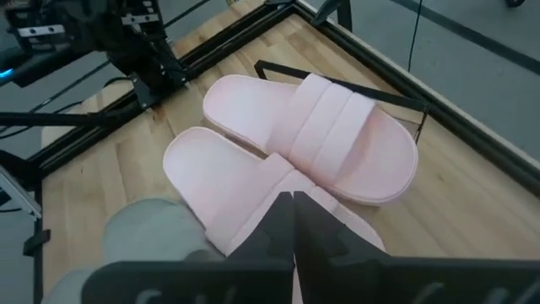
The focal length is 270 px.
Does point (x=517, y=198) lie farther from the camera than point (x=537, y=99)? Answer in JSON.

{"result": false}

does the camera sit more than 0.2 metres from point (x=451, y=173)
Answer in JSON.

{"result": true}

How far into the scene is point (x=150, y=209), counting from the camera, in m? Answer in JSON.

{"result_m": 0.29}

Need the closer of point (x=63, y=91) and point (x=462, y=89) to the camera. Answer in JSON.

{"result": "point (x=462, y=89)"}

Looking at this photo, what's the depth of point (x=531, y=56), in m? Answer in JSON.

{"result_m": 1.31}

